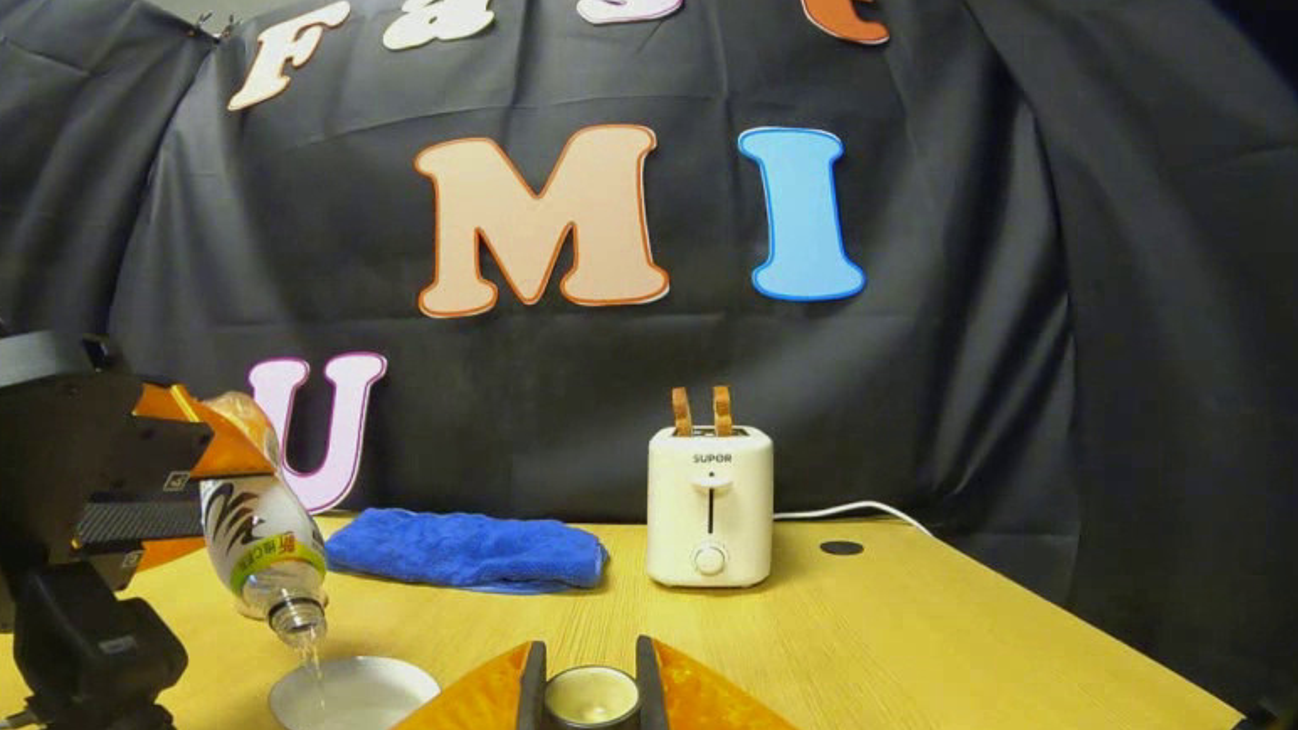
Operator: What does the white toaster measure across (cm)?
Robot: 12.4 centimetres, roughly.
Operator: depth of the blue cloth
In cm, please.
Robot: Close to 60.1 centimetres.
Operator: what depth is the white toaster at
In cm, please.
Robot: I'd say 50.5 centimetres.
